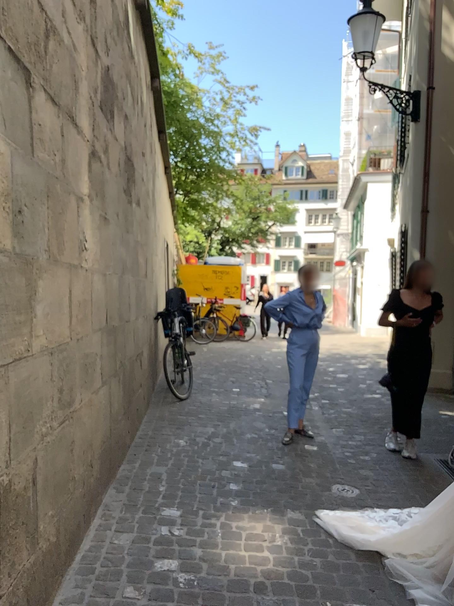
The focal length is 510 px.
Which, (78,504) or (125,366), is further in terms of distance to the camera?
(125,366)

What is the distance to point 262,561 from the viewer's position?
2.45 metres

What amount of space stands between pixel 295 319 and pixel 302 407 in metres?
0.81

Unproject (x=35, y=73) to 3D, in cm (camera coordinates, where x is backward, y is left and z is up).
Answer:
(-190, 72, 85)

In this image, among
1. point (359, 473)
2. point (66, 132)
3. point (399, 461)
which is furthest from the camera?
point (399, 461)

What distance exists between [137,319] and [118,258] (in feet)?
3.48

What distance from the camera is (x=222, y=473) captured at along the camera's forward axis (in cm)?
356

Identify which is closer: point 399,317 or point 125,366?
point 125,366

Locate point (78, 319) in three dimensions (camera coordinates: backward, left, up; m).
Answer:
(-2.50, 0.73, -0.09)

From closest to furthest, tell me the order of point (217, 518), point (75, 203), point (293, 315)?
point (75, 203) < point (217, 518) < point (293, 315)

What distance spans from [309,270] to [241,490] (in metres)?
2.20

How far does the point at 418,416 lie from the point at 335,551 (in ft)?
6.44

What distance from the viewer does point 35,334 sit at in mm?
1859

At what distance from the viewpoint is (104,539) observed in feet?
8.38

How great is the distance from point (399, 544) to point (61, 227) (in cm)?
213

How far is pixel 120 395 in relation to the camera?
3.72 meters

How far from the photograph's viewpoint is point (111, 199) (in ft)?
11.4

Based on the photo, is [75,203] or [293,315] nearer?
[75,203]

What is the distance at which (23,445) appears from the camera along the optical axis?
1743mm

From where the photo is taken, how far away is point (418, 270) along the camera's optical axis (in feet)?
13.6

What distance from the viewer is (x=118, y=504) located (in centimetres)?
296

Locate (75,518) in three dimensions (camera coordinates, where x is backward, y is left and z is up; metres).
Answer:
(-2.43, 0.73, -1.03)

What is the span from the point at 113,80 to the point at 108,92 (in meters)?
0.22
